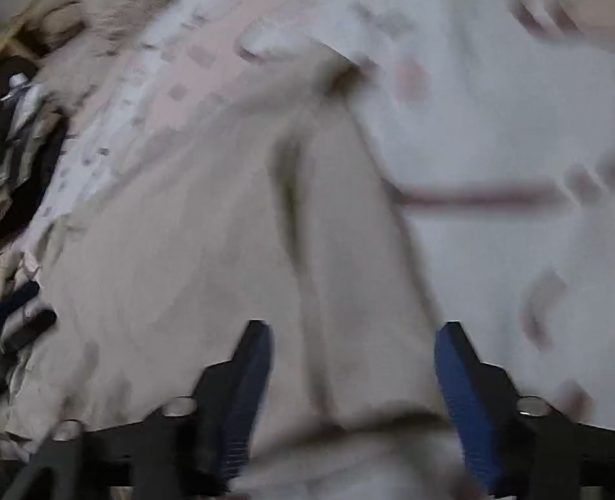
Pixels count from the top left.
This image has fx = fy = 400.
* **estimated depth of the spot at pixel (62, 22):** 88 centimetres
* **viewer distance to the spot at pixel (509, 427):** 7 centimetres
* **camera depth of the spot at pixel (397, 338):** 17 centimetres
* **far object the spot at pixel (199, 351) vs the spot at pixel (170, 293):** the spot at pixel (170, 293)
